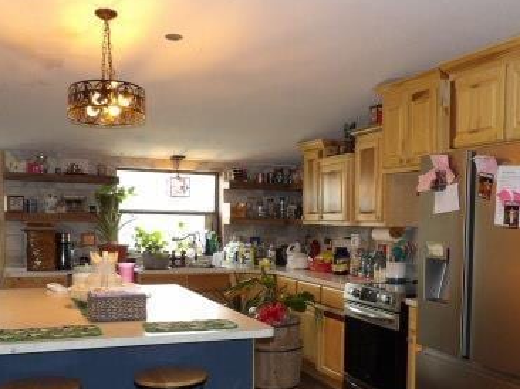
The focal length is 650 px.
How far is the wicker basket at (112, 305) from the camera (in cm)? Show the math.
Edge pixels: (85, 307), (146, 307)
Physical size ~ 29.0 cm
Size in pixels = 146 - 85 = 61 px
Depth = focal length * physical size / size in pixels = 650 * 29.0 / 61 = 309.0 cm
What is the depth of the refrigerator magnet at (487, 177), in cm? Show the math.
Edge pixels: (486, 154), (486, 200)
Physical size ~ 21.9 cm
Size in pixels = 200 - 154 = 46 px
Depth = focal length * physical size / size in pixels = 650 * 21.9 / 46 = 309.5 cm
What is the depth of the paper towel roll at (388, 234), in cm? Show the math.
Edge pixels: (371, 235), (404, 235)
Physical size ~ 26.5 cm
Size in pixels = 404 - 371 = 33 px
Depth = focal length * physical size / size in pixels = 650 * 26.5 / 33 = 522.0 cm
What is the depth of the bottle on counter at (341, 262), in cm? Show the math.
Edge pixels: (342, 246), (340, 275)
Physical size ~ 26.8 cm
Size in pixels = sqrt((342 - 340)**2 + (275 - 246)**2) = 29 px
Depth = focal length * physical size / size in pixels = 650 * 26.8 / 29 = 600.7 cm
